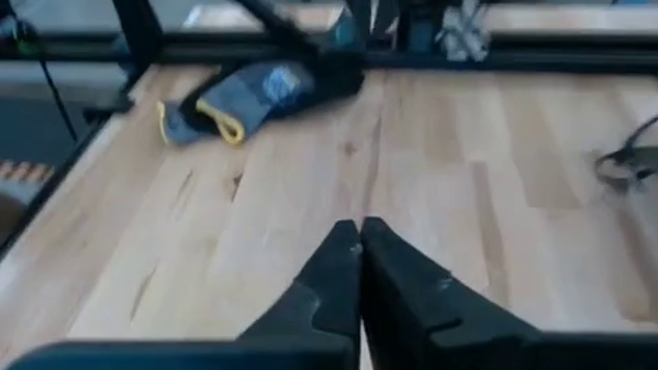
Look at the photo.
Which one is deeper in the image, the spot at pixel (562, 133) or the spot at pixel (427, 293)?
The spot at pixel (562, 133).

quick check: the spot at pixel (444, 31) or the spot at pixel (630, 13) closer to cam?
The spot at pixel (444, 31).

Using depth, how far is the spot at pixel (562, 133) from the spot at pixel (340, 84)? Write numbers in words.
Nine inches.

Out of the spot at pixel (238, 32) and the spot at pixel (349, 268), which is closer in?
The spot at pixel (349, 268).

